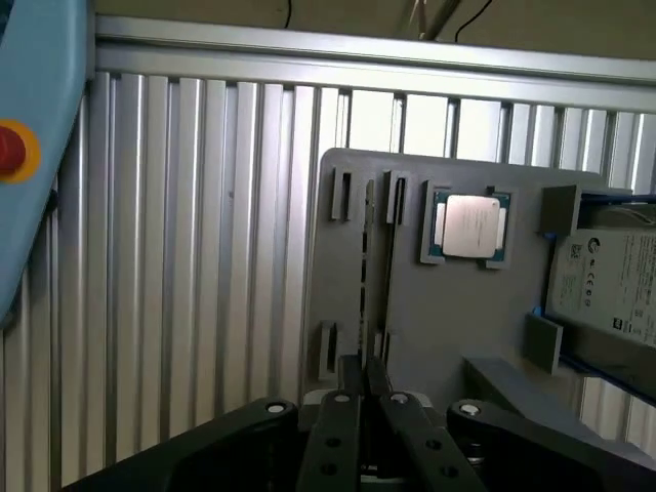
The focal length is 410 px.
Query: Which would the camera see as farther away: the grey holder at 461,318 or the hard drive at 605,282? Return JSON.
Result: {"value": "grey holder"}
Query: Estimate the real-world distance between the hard drive at 605,282 and the processor chip at 472,227. Measure in cm. Return JSON.
Result: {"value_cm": 8}
Query: Give the depth of the processor chip at 472,227 relative to the camera. Measure in cm. Return JSON.
Result: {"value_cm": 28}
Query: what is distance between the ribbed aluminium table at 185,256 and the grey holder at 461,318
Measure in cm. Return JSON.
Result: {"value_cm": 21}
